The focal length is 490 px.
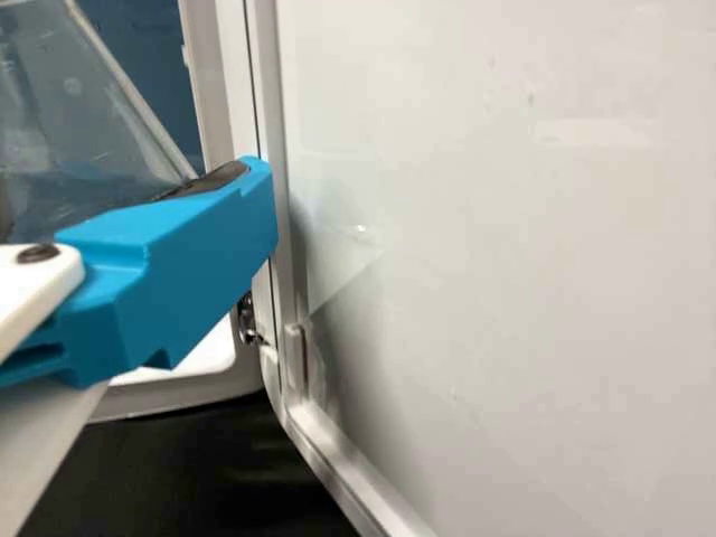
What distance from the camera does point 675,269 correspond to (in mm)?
82

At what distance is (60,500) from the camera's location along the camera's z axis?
238mm

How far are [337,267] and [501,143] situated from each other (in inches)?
3.38

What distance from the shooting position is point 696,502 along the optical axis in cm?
9.0

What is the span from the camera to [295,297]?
0.701 feet

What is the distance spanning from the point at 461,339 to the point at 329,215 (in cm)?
6.6

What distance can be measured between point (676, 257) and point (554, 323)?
1.15 inches

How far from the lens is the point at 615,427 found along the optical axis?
0.329 ft

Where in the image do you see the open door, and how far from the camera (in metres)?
(505, 280), 0.113 metres

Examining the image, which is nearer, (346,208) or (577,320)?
(577,320)

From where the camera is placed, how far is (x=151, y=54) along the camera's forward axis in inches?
14.79

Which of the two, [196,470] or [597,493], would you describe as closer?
[597,493]

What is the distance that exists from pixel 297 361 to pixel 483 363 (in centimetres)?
11.4

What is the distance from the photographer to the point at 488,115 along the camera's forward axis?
104 millimetres

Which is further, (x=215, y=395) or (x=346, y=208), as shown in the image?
(x=215, y=395)

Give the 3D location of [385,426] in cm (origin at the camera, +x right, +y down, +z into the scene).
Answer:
(1.2, 5.9, 18.1)

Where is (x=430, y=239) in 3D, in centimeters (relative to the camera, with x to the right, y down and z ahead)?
(2.1, -0.8, 13.0)

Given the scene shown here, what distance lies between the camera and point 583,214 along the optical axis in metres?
0.093
